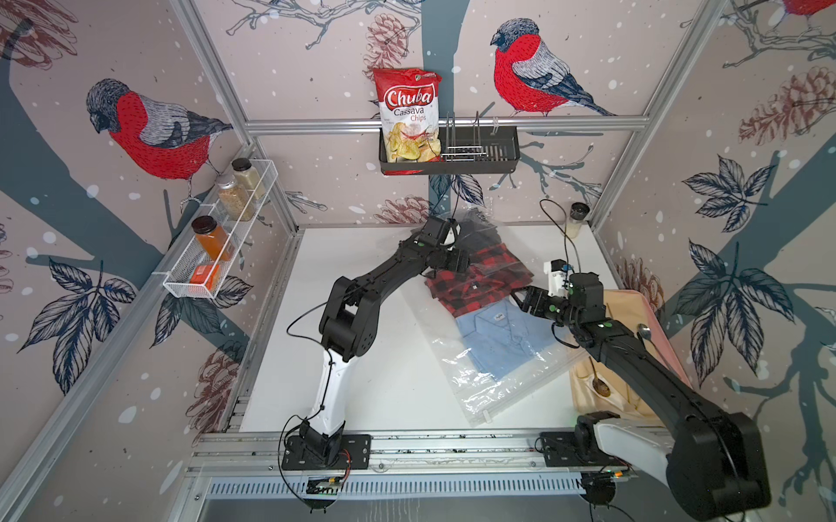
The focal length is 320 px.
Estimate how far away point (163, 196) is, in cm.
69.5
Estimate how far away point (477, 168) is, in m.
0.928
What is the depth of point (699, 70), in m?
0.805
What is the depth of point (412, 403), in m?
0.834
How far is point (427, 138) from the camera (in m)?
0.885
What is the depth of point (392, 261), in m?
0.676
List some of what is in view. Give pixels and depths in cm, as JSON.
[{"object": "red Chuba cassava chips bag", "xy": [408, 99], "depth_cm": 83.1}, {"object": "orange sauce jar", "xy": [210, 235], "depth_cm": 67.2}, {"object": "pepper grinder black cap", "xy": [578, 211], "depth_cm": 111.6}, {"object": "spice jar black lid", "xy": [240, 164], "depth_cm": 81.7}, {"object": "small orange box", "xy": [202, 275], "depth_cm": 68.4}, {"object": "silver spoon", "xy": [645, 331], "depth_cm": 93.1}]
